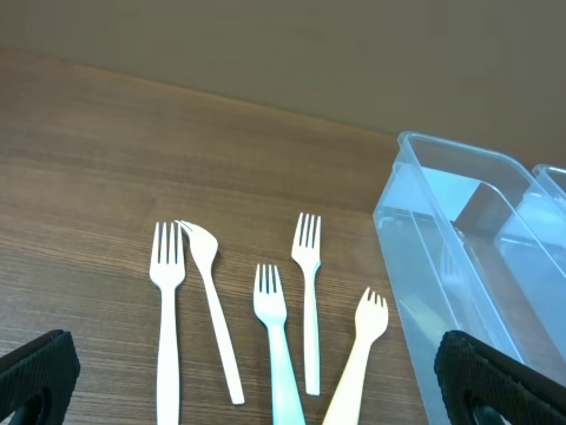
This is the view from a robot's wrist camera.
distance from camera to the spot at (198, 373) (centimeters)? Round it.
The depth is 24 centimeters.

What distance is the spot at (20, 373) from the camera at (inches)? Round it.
I'd say 3 inches.

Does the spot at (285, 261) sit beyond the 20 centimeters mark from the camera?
Yes

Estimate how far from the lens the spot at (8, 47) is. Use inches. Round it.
I'd say 21 inches.

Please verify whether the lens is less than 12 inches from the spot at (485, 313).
Yes

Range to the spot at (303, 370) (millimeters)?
Approximately 268 millimeters.

